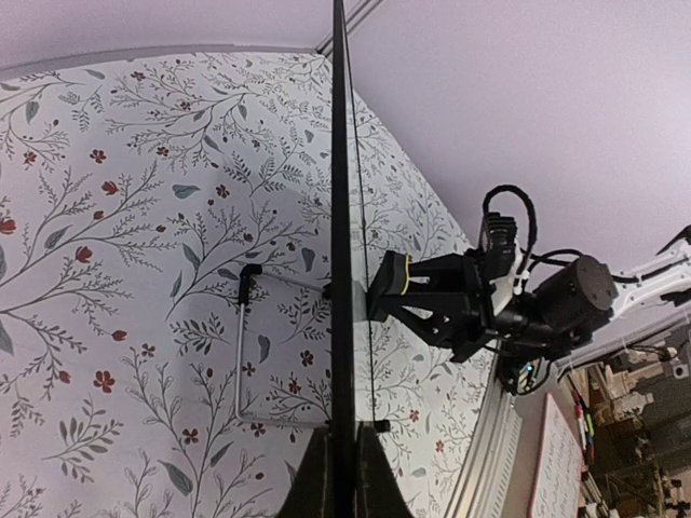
Input: I'd like to know which is nearer the camera: the surface at (181,247) or the surface at (527,378).
Output: the surface at (181,247)
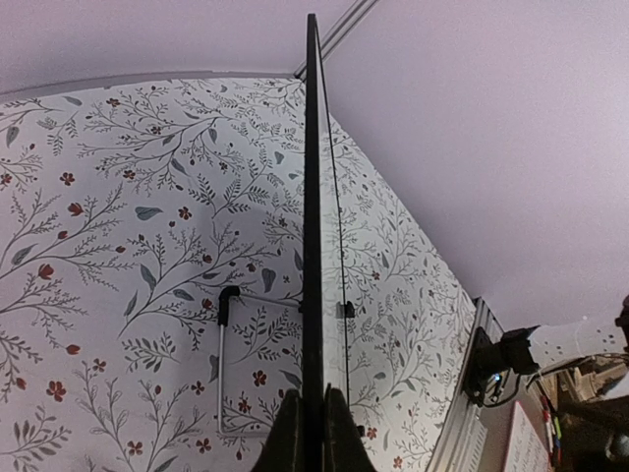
Input: I'd like to know which is nearer the camera: the surface at (81,275) or the surface at (278,316).
Output: the surface at (81,275)
